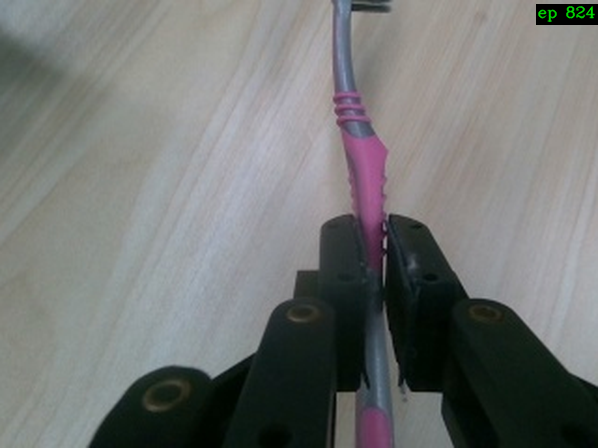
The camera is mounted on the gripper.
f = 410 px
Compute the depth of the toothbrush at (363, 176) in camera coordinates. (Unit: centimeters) 10.3 cm.
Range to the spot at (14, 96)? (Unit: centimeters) 14.7 cm.
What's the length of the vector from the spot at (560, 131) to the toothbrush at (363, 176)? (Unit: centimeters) 10.7 cm.
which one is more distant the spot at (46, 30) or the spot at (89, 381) The spot at (46, 30).
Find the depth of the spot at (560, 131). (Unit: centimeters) 15.6 cm.
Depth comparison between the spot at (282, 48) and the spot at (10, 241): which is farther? The spot at (282, 48).
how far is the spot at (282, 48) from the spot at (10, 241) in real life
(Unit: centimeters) 11.6 cm.
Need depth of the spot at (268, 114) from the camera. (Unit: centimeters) 15.1 cm.
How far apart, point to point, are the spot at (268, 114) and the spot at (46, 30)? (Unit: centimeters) 8.6 cm.
